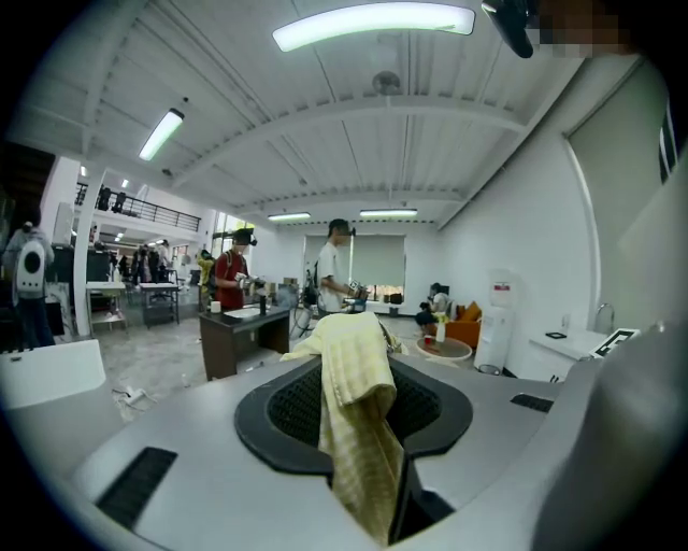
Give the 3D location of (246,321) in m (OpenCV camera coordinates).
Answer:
(-0.780, 0.362, 1.120)

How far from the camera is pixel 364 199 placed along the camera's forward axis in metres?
3.009

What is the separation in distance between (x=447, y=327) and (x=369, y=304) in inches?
111.58

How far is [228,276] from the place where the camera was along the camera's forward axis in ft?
4.584

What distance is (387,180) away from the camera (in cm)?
251.4

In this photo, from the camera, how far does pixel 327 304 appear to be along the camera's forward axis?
4.633ft

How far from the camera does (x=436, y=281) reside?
4352mm

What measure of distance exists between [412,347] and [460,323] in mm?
881

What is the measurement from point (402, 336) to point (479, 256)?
208.3 centimetres

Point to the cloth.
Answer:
(360, 421)

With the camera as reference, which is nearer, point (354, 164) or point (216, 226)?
point (354, 164)

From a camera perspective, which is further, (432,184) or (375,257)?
(375,257)

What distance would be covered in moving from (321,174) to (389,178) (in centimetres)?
116.0

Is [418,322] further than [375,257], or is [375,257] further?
[375,257]

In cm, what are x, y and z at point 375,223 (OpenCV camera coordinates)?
(86.2, -155.8, 476.0)

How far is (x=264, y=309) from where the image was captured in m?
1.333

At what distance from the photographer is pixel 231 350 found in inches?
37.89

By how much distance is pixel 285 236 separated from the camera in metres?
4.980
